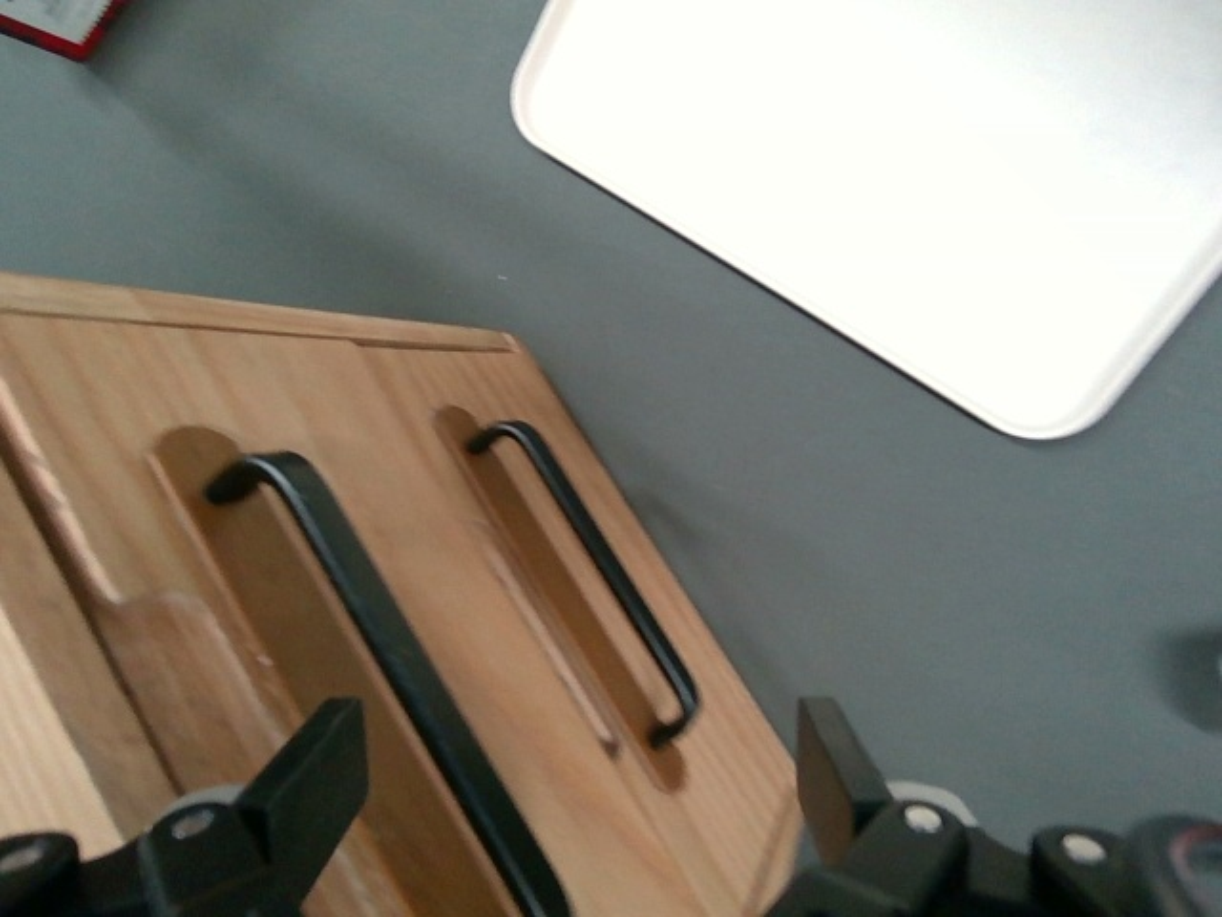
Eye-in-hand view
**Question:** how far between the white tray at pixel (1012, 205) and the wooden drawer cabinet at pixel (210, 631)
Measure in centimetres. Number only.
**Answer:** 39.9

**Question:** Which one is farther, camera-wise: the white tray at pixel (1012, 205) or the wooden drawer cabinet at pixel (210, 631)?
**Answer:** white tray

